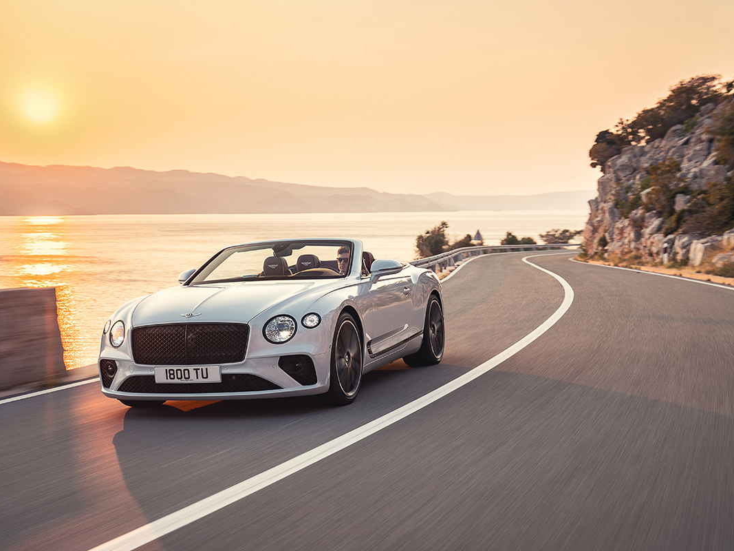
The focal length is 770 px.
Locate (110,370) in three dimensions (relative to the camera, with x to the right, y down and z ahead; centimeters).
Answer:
(-211, 78, 635)

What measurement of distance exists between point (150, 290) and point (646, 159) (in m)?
41.1

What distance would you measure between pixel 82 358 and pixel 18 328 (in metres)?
19.1

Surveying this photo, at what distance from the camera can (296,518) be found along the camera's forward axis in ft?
12.6

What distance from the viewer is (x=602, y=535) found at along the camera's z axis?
358 centimetres

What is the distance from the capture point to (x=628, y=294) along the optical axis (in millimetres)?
17643

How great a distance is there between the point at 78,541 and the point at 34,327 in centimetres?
490

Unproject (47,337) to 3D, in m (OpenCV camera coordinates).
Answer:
(-3.36, 0.65, 8.14)

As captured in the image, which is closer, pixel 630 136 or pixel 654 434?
pixel 654 434

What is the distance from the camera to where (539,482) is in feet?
14.5

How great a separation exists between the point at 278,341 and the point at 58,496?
2129 millimetres

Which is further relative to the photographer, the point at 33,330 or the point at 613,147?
the point at 613,147

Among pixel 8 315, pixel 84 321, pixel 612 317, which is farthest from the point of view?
pixel 84 321

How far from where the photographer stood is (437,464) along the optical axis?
477 centimetres

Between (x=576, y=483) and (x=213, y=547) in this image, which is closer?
(x=213, y=547)

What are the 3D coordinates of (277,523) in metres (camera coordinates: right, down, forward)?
(-0.44, 1.21, 3.78)

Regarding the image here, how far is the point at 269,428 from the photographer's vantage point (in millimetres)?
5808

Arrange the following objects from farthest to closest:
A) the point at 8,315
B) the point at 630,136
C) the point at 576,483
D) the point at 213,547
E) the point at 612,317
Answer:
the point at 630,136 > the point at 612,317 > the point at 8,315 > the point at 576,483 > the point at 213,547

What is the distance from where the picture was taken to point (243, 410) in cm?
643

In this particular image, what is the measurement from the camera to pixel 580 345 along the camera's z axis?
32.4 feet

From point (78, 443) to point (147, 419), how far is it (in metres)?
0.79

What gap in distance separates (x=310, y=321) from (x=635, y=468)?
2.72 m

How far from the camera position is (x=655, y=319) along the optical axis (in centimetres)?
1264
